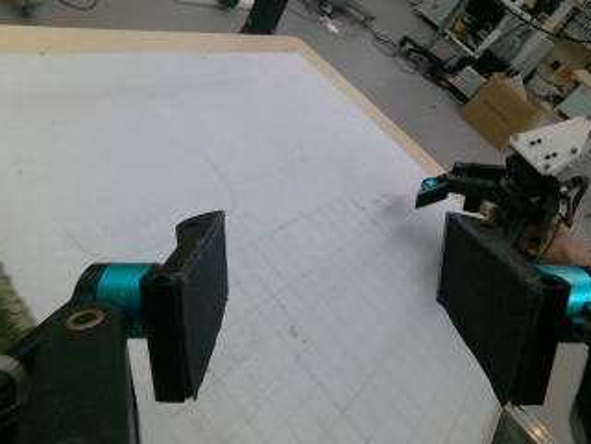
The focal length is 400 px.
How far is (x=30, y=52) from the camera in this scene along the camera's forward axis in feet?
1.195

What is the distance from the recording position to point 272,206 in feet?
1.271

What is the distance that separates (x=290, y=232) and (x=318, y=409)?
6.21 inches

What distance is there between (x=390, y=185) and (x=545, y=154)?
0.197 meters

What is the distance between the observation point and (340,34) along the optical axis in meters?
3.248

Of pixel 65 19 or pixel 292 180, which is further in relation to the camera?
pixel 65 19

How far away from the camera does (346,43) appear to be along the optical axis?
10.348ft

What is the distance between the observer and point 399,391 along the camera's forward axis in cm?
31.9

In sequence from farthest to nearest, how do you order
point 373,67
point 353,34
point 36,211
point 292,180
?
point 353,34 > point 373,67 > point 292,180 > point 36,211

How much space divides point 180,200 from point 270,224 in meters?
0.084

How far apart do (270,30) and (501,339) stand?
5.334 ft

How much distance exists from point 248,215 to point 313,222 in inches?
2.83

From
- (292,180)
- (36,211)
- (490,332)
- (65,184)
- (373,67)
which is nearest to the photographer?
(490,332)

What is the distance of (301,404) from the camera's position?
271 mm

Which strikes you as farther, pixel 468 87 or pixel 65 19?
pixel 468 87

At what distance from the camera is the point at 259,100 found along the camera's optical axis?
506mm

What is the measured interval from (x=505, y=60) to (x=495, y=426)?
4186 millimetres

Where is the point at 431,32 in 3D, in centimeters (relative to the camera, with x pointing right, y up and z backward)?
(154.0, 214.7, -452.0)

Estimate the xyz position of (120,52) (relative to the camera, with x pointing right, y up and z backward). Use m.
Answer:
(-0.188, 0.182, -0.430)

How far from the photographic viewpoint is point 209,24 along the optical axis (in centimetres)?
202.2

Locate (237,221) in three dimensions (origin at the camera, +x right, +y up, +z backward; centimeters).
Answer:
(-5.1, 0.1, -35.1)

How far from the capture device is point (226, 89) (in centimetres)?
48.4

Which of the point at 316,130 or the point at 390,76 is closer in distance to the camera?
the point at 316,130
